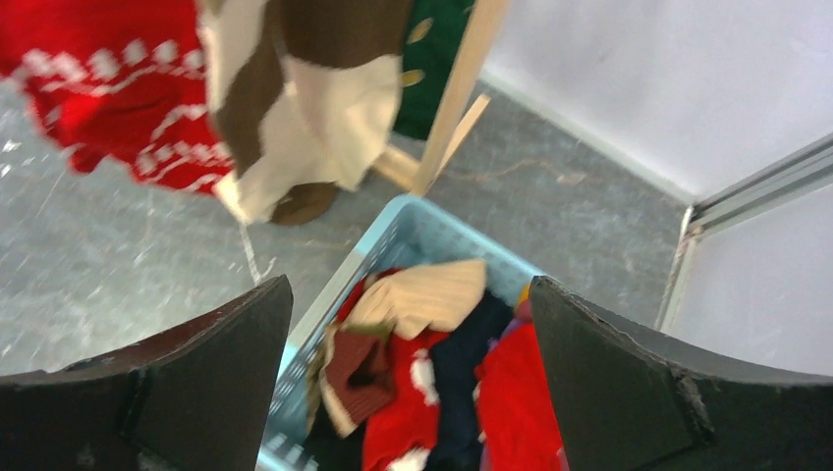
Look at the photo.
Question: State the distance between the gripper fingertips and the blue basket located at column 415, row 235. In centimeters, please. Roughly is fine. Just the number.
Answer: 23

